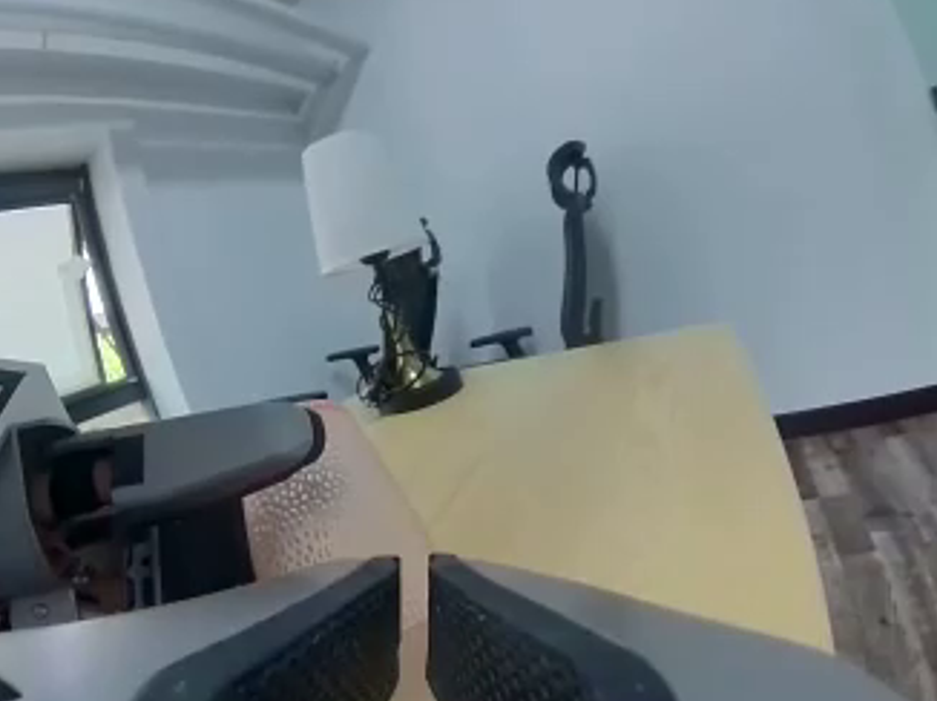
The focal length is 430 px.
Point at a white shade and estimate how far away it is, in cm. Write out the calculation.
Pixel: (360, 216)
Endpoints: (311, 212), (396, 184)
Size in pixels = √((396 − 311)² + (212 − 184)²) = 89 px
Actual size ≈ 11.7 cm
Depth = focal length × actual size / size in pixels = 430 × 11.7 / 89 = 56.5 cm
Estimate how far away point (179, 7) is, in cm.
117.6
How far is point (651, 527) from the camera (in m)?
0.200
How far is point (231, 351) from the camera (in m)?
1.562
